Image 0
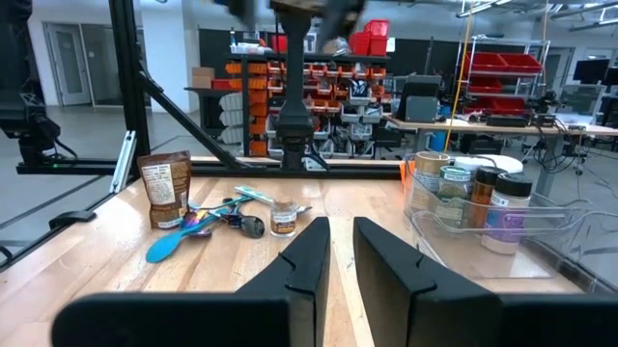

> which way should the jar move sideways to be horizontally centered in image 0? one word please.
Left.
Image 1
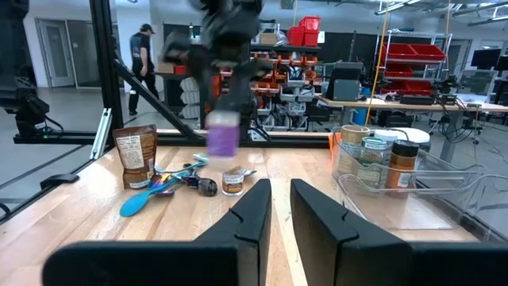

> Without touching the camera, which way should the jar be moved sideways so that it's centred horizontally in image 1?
Left.
